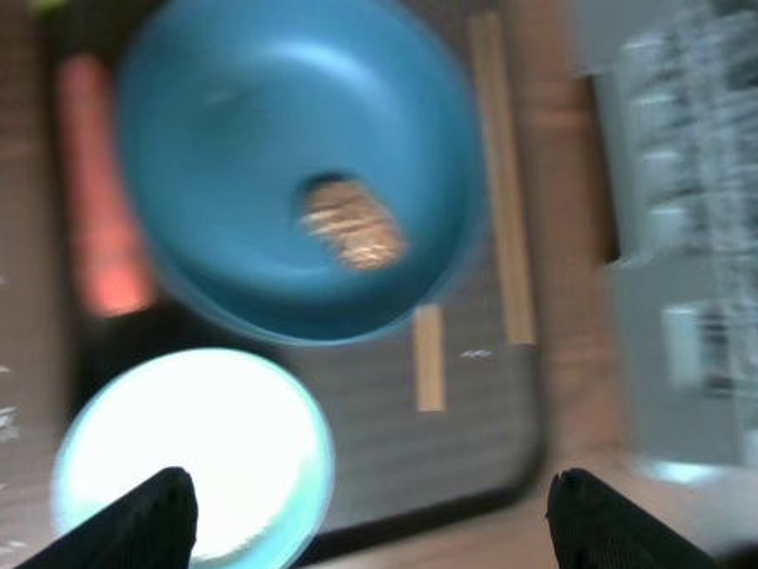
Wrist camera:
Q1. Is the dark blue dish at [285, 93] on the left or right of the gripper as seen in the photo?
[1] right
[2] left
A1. 2

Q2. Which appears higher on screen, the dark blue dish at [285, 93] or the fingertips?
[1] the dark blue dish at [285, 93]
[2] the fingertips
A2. 1

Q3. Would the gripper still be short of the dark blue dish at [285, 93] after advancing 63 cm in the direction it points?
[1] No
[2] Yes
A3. 1

